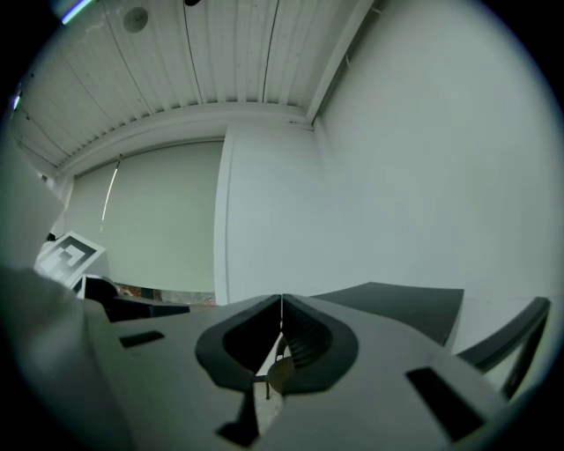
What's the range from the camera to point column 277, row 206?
112.9 cm
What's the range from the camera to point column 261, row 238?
104.8 cm
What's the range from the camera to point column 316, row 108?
123.8 cm
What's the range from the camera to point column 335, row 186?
115.6 cm
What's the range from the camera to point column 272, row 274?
100.4 cm
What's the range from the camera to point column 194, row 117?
110.0 cm
